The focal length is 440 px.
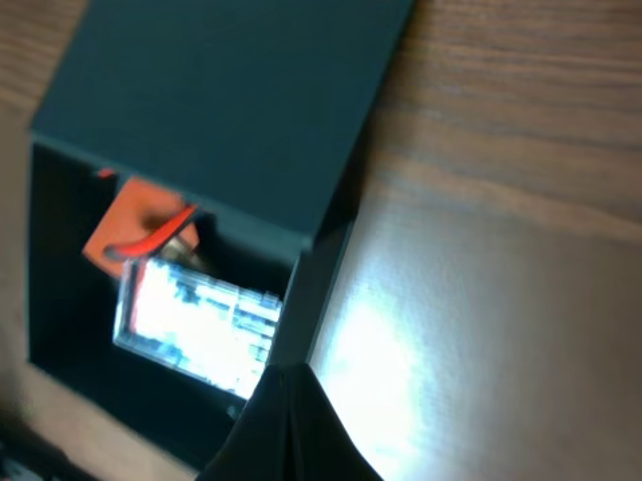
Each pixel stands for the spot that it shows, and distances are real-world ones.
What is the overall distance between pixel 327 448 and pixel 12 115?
17.26 inches

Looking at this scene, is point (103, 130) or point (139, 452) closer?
point (103, 130)

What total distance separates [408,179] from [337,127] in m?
0.069

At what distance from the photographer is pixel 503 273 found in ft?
0.853

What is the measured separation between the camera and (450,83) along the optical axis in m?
0.244

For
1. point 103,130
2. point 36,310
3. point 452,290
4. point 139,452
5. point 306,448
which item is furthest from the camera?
point 139,452

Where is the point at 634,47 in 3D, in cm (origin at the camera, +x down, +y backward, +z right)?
(-9.1, -21.4, 14.7)

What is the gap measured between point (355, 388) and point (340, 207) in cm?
13.8

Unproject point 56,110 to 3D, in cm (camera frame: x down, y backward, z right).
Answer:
(-8.0, -25.2, -16.2)

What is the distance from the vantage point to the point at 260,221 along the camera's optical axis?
0.215m

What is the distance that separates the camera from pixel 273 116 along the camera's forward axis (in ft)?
0.733

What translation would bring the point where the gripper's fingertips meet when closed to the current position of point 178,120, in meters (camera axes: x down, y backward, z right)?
(-0.101, -0.140, -0.071)

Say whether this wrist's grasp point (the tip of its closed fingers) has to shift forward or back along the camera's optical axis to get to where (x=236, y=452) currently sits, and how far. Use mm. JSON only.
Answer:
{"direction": "back", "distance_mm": 35}

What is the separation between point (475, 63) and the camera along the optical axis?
23.7cm

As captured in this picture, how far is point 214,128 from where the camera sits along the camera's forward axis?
0.230 metres

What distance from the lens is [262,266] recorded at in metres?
0.313

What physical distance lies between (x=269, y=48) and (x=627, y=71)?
0.176 meters

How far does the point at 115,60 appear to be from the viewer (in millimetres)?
249

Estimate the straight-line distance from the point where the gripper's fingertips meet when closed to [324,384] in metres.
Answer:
0.240

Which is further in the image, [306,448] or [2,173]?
[2,173]

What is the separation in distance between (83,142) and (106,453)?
35.8 cm

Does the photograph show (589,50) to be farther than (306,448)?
Yes

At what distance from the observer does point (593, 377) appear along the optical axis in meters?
0.258

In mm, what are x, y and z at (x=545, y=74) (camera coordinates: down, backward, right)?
(-85, -228, 113)

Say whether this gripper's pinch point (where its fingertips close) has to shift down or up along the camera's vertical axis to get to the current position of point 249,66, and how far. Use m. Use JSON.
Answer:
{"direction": "up", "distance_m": 0.129}

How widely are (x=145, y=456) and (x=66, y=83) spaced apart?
1.169 ft

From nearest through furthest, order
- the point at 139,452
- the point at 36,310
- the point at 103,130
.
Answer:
the point at 103,130
the point at 36,310
the point at 139,452
